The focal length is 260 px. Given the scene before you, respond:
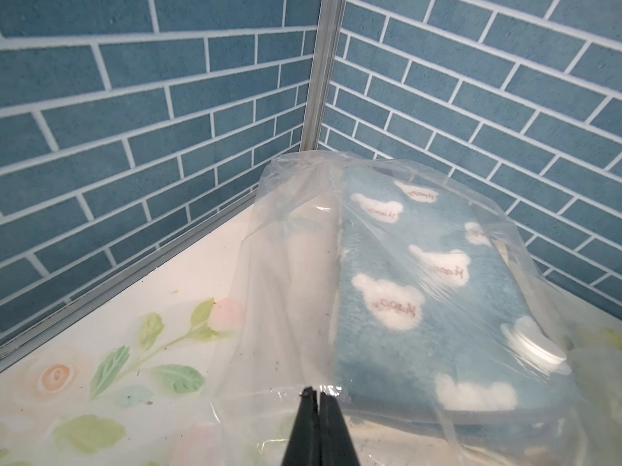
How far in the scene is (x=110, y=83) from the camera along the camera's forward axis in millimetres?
267

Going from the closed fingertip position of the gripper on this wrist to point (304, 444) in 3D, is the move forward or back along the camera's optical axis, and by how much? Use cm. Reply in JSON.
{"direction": "back", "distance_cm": 2.7}

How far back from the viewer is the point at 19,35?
0.208 m

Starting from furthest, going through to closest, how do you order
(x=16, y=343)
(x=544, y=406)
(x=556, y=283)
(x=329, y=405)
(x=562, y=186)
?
(x=556, y=283) > (x=562, y=186) > (x=16, y=343) > (x=544, y=406) > (x=329, y=405)

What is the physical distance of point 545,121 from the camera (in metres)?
0.394

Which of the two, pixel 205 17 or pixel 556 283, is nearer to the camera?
pixel 205 17

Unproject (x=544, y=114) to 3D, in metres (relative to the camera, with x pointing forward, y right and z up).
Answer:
(0.392, 0.346, 0.163)

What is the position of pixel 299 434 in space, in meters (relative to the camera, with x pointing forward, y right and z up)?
(0.068, -0.003, -0.052)

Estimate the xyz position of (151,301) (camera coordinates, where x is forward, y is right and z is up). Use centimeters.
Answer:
(30.5, -18.5, -7.5)

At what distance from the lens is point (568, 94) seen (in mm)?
368

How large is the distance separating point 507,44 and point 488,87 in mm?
50

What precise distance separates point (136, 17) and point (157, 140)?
0.365 feet

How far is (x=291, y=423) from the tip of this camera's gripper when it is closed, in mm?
195

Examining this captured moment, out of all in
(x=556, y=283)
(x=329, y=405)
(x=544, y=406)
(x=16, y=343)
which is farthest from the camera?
(x=556, y=283)

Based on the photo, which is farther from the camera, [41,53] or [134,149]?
[134,149]

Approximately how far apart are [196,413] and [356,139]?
0.525 metres

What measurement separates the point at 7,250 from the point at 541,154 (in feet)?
2.246

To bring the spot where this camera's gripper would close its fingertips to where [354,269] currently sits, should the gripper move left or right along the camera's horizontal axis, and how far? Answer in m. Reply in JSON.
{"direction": "right", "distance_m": 0.042}

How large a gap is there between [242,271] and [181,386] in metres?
0.144

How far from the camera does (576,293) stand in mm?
468

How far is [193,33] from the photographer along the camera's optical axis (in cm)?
31.3

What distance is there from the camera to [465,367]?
0.214 meters

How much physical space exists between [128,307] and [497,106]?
580 millimetres

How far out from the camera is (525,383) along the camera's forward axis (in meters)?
0.212

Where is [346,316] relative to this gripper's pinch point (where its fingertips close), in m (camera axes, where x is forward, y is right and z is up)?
(0.134, 0.029, -0.014)

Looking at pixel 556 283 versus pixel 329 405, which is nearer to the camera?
pixel 329 405

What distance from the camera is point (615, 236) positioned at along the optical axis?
0.404 meters
